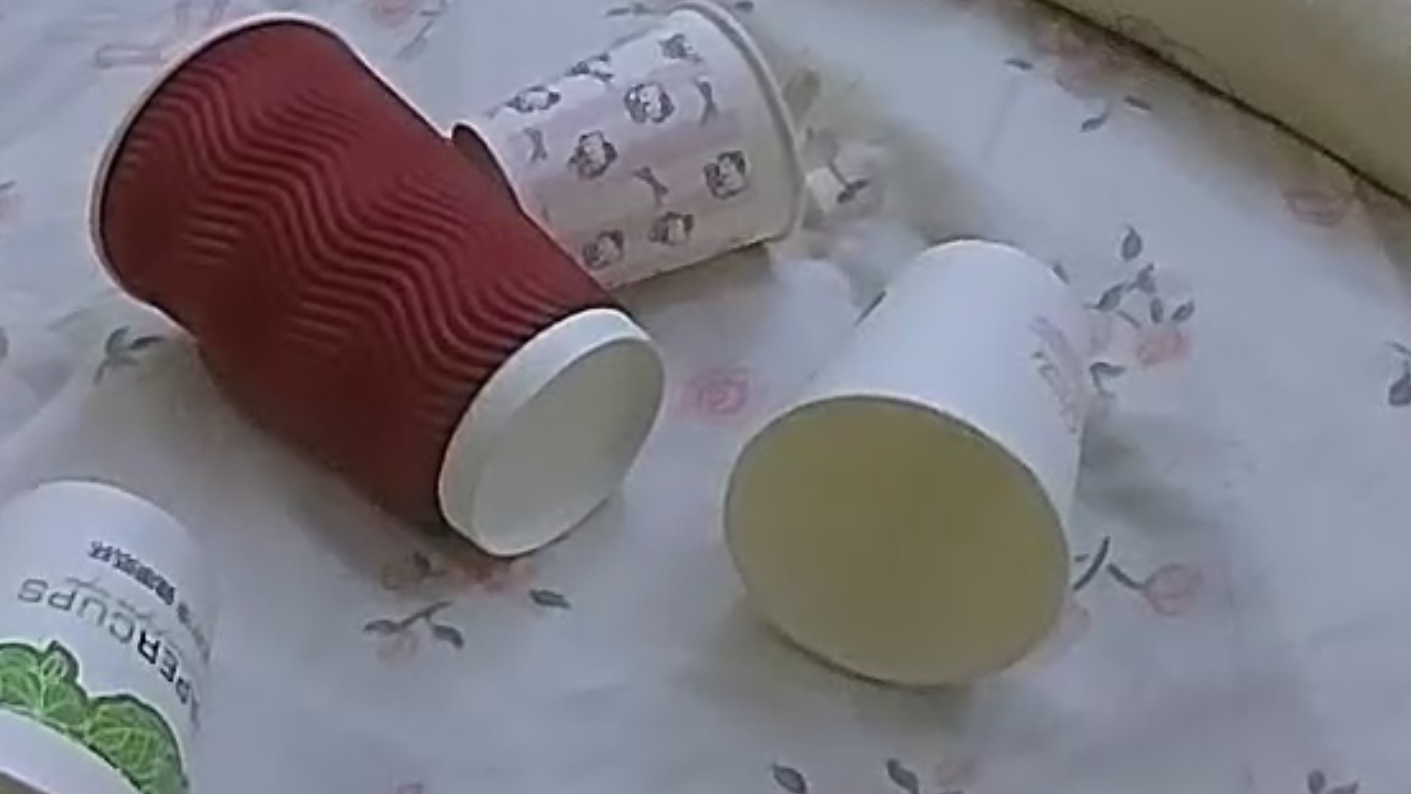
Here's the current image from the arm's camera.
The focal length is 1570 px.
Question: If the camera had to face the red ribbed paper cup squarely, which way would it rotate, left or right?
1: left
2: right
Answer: 1

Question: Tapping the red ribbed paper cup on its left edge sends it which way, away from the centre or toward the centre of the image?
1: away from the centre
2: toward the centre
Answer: 2

